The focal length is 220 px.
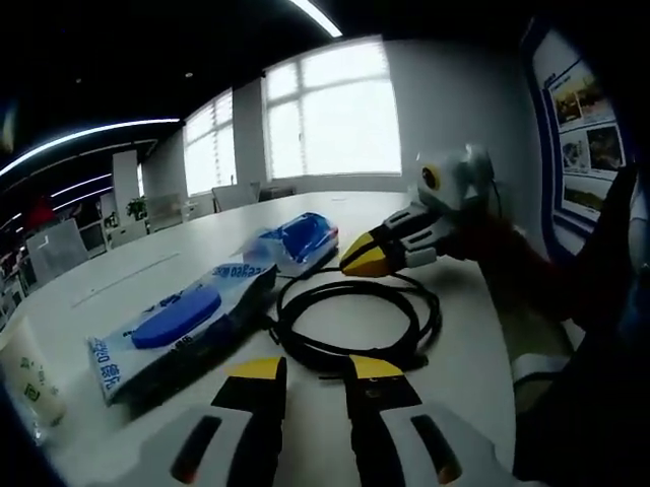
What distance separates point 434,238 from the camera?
0.194 meters

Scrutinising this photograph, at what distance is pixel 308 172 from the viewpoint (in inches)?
99.71

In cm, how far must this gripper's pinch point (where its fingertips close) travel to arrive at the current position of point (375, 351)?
4.2

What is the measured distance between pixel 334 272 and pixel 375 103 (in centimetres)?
237.8

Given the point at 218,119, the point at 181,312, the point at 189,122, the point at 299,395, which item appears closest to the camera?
the point at 299,395

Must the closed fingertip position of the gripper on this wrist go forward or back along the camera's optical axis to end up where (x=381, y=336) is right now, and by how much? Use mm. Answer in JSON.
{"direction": "forward", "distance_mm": 37}

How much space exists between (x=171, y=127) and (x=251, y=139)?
3.064 metres

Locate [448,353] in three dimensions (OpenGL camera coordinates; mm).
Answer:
(95, -72, -130)

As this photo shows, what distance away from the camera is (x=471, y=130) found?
4.628 ft

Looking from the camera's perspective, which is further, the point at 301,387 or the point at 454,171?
the point at 454,171

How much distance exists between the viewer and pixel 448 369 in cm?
11.6

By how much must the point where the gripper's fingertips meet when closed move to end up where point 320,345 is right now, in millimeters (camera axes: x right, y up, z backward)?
(1, -10, -16)

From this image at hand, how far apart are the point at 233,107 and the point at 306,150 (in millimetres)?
1654

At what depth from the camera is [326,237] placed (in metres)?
0.328

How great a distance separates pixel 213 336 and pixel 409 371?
0.475 ft

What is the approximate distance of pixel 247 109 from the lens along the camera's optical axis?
250.3 centimetres

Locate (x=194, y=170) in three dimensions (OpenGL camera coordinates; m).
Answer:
(-2.607, 1.784, -3.567)

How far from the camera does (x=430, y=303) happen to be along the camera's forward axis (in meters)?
0.189

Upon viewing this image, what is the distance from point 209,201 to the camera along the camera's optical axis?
3.410 metres

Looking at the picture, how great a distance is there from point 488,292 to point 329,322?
189 millimetres

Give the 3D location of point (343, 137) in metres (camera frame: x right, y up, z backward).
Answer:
(0.245, 1.376, -2.166)

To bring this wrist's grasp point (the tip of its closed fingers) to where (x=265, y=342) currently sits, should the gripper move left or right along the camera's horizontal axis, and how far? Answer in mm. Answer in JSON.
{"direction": "left", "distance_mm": 44}

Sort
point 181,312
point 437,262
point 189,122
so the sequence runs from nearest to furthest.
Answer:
point 181,312
point 437,262
point 189,122

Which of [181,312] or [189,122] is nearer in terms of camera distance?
[181,312]

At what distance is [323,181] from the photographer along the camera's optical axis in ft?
7.969

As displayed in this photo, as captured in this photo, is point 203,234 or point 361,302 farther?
point 203,234

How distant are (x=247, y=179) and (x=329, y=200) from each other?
2322 millimetres
